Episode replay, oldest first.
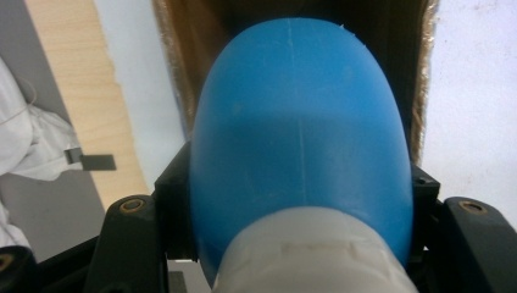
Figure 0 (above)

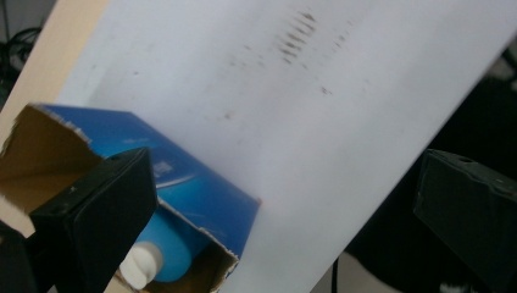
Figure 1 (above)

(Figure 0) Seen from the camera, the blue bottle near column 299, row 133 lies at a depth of 6.7 centimeters.
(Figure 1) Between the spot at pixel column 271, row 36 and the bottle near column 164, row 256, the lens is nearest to the bottle near column 164, row 256.
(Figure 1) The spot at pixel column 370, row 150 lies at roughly 37.9 centimeters from the camera.
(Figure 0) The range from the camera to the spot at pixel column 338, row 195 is 6.4 centimeters.
